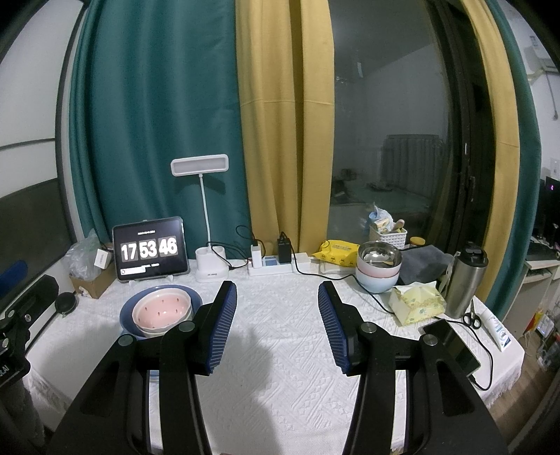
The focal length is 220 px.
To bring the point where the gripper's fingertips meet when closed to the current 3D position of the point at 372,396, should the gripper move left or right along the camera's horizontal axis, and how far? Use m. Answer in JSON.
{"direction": "right", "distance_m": 0.026}

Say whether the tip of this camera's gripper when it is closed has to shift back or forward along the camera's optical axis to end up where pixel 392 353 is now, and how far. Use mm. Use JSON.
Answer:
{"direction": "back", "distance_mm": 71}

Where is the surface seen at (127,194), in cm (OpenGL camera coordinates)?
(-49.5, 11.3, -58.1)

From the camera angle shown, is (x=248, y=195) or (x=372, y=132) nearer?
(x=248, y=195)

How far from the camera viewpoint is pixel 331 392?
0.878 ft

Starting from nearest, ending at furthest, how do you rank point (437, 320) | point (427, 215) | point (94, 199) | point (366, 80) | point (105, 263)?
point (437, 320) < point (105, 263) < point (94, 199) < point (366, 80) < point (427, 215)

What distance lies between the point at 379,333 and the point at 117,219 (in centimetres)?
81.7

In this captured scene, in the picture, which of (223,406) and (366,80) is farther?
(366,80)

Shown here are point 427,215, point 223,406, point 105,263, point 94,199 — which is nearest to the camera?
point 223,406

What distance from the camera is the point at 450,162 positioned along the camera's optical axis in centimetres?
90.0

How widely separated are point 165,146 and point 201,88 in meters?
0.208

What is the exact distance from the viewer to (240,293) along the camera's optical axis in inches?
21.34

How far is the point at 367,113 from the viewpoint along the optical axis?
30.88 inches

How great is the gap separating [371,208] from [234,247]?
646 mm

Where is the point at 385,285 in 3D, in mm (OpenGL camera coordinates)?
(257, -136, -458)

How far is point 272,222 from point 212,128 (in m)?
0.335

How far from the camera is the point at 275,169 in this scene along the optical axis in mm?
606

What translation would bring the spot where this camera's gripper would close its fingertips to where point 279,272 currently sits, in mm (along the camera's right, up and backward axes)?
(3, -93, -502)

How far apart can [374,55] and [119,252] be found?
130.8 centimetres

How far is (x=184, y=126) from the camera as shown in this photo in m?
0.528

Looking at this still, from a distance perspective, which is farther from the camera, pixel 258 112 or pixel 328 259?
pixel 328 259

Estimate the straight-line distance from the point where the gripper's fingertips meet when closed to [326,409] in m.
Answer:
0.275

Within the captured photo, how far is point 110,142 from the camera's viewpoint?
0.495m

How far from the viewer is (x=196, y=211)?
0.619 meters

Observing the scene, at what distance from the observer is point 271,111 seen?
1.750 feet

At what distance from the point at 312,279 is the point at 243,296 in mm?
198

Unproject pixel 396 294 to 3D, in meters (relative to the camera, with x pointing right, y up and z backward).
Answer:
(0.267, -0.148, -0.416)
